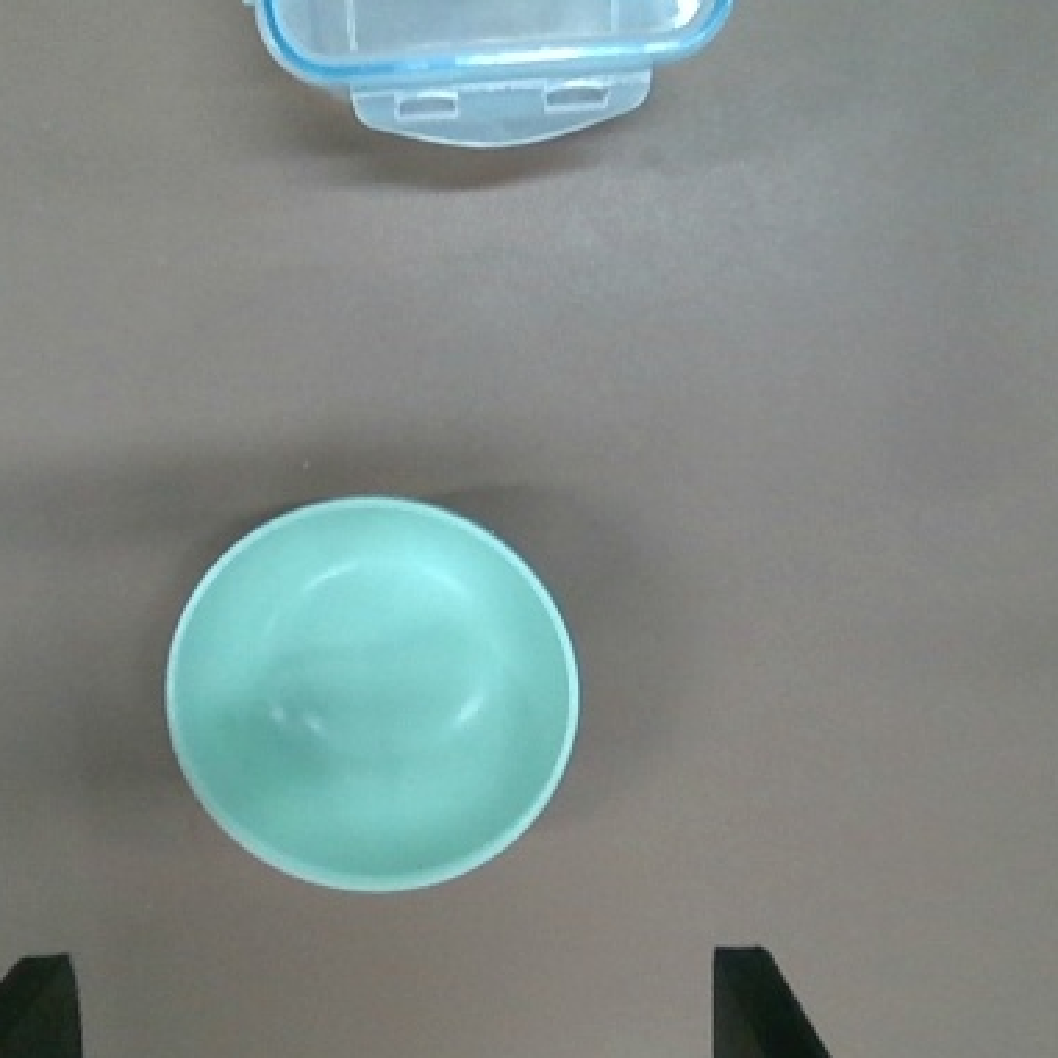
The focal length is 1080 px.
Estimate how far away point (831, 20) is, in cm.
34.4
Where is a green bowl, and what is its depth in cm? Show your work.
Location: (370, 673)
Opposite edges: (184, 619), (561, 769)
Size in the image = √((561 − 184)² + (769 − 619)²) = 406 px
Real size ≈ 13.6 cm
Depth = focal length × real size / size in the image = 1080 × 13.6 / 406 = 36.2 cm
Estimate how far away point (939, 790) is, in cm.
40.1
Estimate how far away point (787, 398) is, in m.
0.371
